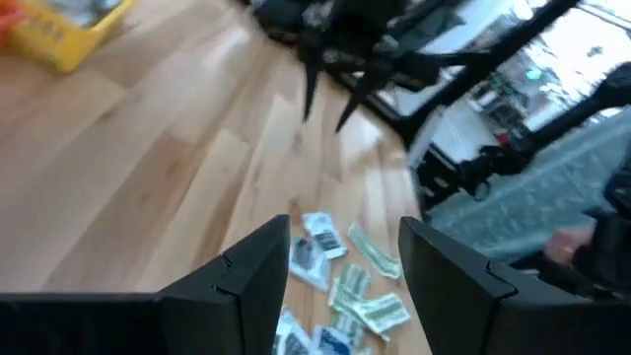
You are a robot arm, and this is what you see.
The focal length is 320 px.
What's the distance between the gripper's fingertips and the green-and-white packet located at (x=386, y=264), in cm? Round it. Digits only. 32
Find the gripper-frame vertical offset from the pointing axis to the yellow basket located at (x=46, y=38). Use cm. Round it. Digits only. Positive means up. +7
What's the distance to the yellow basket located at (x=46, y=38) from the camera position, in cm? Round it. Digits only. 23
Is the yellow basket located at (x=46, y=38) on the gripper's right or left side? left
